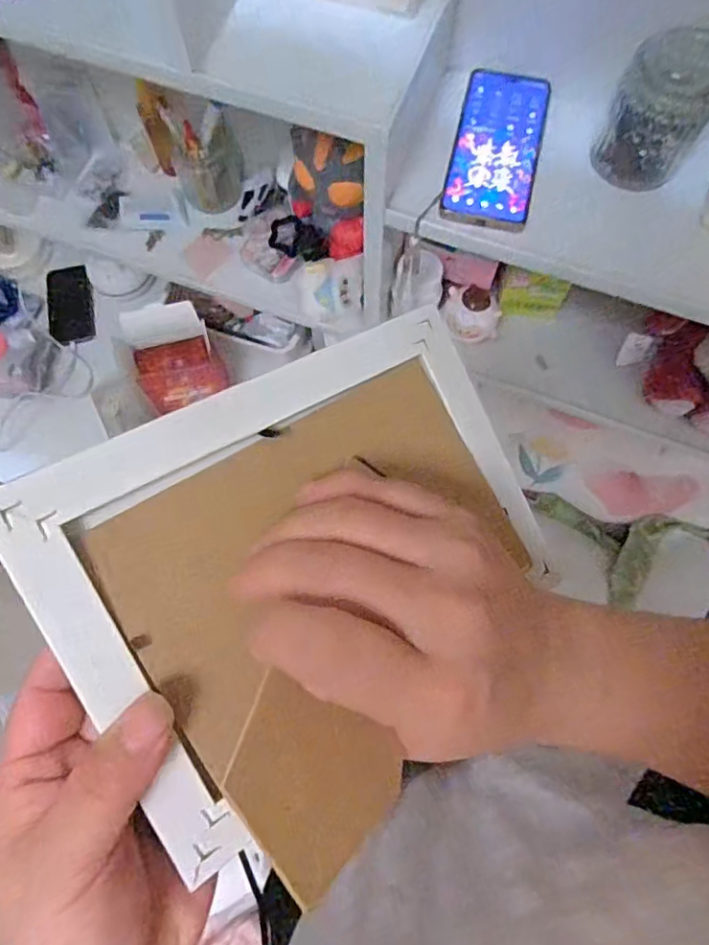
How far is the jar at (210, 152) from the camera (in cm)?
77.9
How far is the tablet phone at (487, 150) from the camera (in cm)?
55.0
